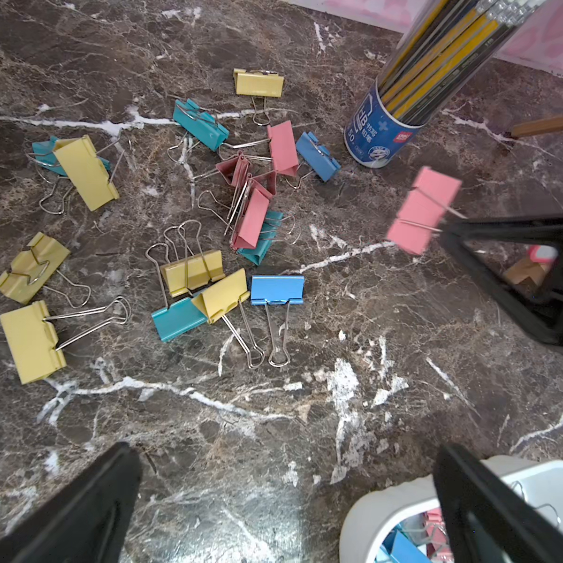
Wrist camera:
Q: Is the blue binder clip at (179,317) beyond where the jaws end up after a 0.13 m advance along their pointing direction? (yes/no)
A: yes
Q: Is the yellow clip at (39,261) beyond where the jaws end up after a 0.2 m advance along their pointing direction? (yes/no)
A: no
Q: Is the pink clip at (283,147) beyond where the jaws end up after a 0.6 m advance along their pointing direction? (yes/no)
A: no
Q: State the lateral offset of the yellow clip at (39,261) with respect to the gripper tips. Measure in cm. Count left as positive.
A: 18.9
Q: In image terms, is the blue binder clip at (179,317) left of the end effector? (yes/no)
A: yes
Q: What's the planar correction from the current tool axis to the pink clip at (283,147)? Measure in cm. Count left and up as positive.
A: 0.4, 5.5
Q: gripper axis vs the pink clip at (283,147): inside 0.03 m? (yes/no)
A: no
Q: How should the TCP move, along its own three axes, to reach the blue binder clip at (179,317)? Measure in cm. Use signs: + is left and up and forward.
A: 8.9, -5.7, 16.0
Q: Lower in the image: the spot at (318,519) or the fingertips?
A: the spot at (318,519)
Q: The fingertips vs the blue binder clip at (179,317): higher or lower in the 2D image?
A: lower
